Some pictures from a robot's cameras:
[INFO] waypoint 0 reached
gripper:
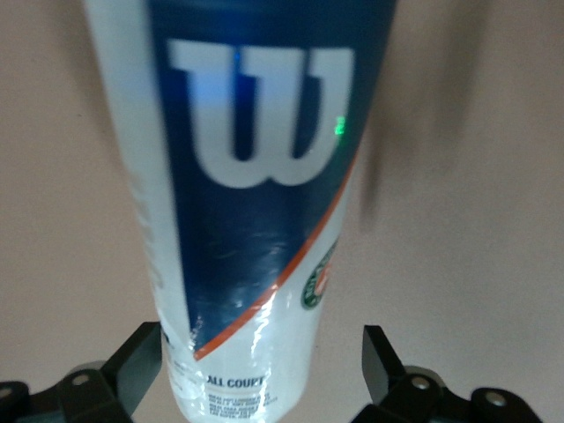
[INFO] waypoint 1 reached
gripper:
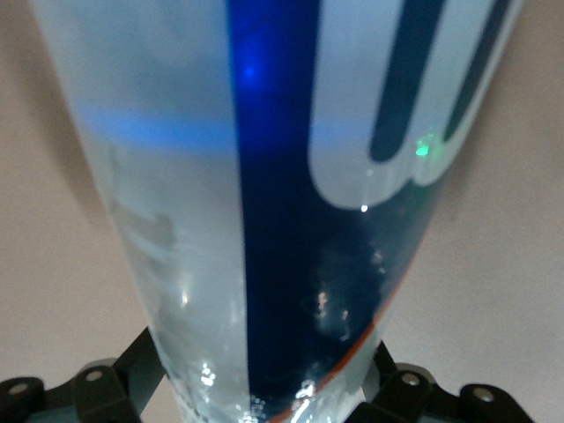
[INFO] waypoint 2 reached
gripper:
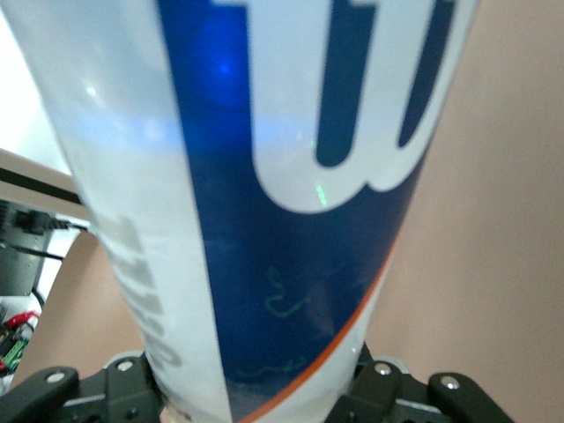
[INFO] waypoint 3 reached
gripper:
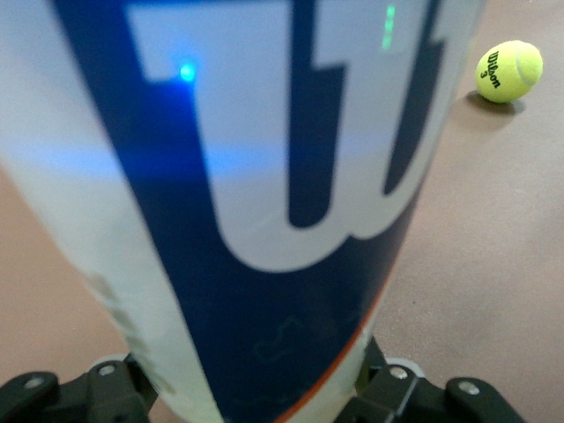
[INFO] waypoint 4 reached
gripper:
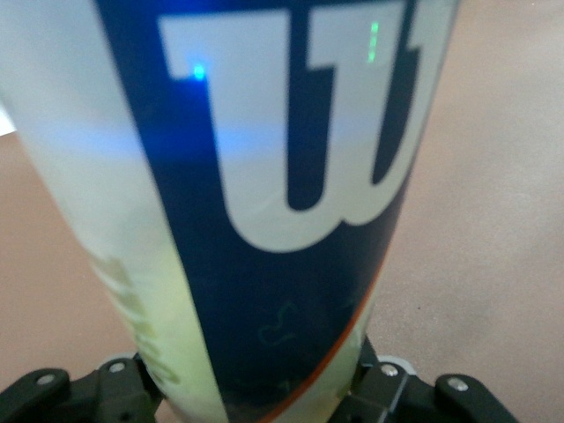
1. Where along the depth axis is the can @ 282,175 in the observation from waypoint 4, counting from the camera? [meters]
0.062 meters or so.
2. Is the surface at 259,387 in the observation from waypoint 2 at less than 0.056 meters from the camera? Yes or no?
no
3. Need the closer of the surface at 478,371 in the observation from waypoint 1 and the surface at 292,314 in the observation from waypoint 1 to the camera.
That's the surface at 292,314 in the observation from waypoint 1.
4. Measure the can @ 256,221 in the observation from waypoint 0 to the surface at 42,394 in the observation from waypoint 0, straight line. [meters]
Just about 0.084 meters.
